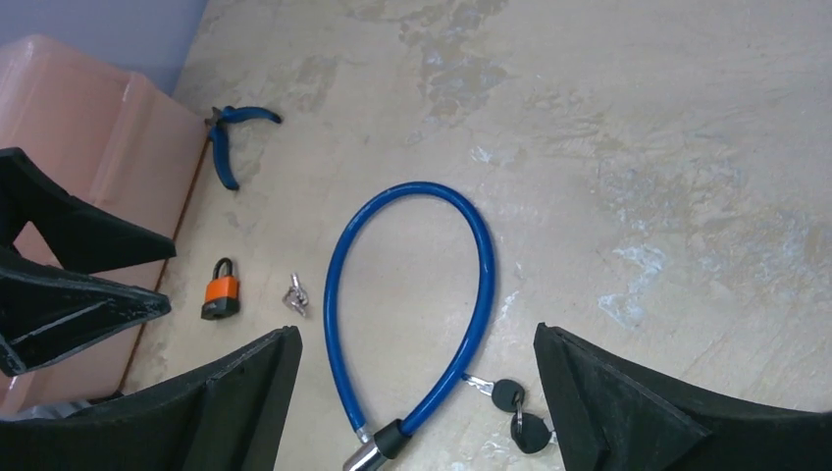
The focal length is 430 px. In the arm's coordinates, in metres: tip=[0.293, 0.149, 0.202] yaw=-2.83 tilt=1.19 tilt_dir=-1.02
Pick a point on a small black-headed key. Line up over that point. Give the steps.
Small black-headed key: at (530, 434)
Where the gripper would land: (558, 378)
Error right in the picture ≈ -0.020 m
Error up in the picture ≈ -0.036 m
Picture right, in the arm's axes = (cos(yaw), sin(yaw)) = (cos(-2.83), sin(-2.83)) = (-0.952, -0.307)
Picture up, in the arm's axes = (-sin(yaw), cos(yaw)) = (0.307, -0.952)
Move = error right × picture right + error up × picture up = -0.020 × (-0.952, -0.307) + (-0.036) × (0.307, -0.952) = (0.008, 0.040) m
New position = tip + move = (0.293, 0.149) + (0.008, 0.040) = (0.301, 0.189) m
Length of the move = √(0.008² + 0.040²) = 0.041 m
Lined up to begin with (within 0.02 m)? 0.041 ≥ 0.02, so no
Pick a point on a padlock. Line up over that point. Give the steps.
Padlock: at (221, 306)
Where the gripper would land: (558, 378)
Error right in the picture ≈ -0.352 m
Error up in the picture ≈ 0.090 m
Picture right, in the arm's axes = (cos(yaw), sin(yaw)) = (cos(-2.83), sin(-2.83)) = (-0.952, -0.307)
Picture up, in the arm's axes = (-sin(yaw), cos(yaw)) = (0.307, -0.952)
Move = error right × picture right + error up × picture up = -0.352 × (-0.952, -0.307) + 0.090 × (0.307, -0.952) = (0.363, 0.022) m
New position = tip + move = (0.293, 0.149) + (0.363, 0.022) = (0.656, 0.171) m
Length of the move = √(0.363² + 0.022²) = 0.364 m
Lined up to begin with (within 0.02 m)? 0.364 ≥ 0.02, so no
